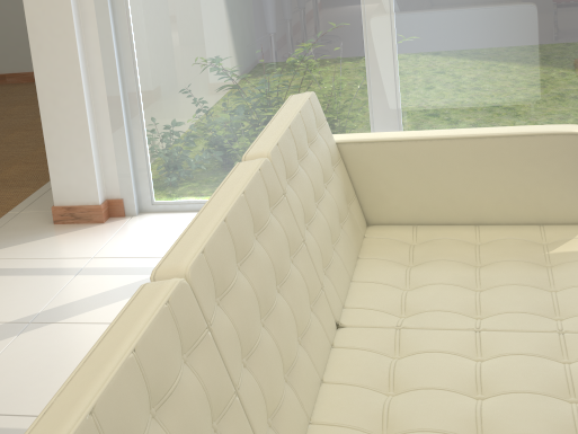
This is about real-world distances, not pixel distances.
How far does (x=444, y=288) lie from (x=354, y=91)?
2103 millimetres

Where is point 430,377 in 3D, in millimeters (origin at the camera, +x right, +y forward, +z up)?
(325, 2399, -367)

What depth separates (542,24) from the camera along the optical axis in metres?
4.56

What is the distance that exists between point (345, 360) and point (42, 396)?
4.43ft

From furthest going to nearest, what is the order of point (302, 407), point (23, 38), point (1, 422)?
1. point (23, 38)
2. point (1, 422)
3. point (302, 407)

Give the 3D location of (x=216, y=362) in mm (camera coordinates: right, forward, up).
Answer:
(-132, 1841, -263)

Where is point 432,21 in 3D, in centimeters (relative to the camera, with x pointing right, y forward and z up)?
(66, 464, 90)

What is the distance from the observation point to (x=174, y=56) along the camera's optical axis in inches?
194

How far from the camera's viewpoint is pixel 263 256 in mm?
2275

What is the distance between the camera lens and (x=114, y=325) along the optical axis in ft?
5.42

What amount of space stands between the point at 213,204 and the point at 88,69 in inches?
116

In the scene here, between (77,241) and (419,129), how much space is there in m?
1.75

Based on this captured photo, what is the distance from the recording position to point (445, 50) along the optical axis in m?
4.68

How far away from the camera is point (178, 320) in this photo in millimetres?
1740

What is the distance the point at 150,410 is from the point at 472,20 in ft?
11.3

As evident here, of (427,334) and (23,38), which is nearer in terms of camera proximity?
(427,334)

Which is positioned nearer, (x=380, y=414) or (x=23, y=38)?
(x=380, y=414)

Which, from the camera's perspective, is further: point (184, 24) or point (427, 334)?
point (184, 24)

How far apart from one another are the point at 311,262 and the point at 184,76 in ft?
8.29

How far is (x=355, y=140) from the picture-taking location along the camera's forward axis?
332 centimetres

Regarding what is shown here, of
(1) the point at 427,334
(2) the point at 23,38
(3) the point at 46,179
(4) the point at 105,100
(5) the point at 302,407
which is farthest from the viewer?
(2) the point at 23,38

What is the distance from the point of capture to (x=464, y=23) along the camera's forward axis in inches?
182

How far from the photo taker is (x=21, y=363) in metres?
3.64
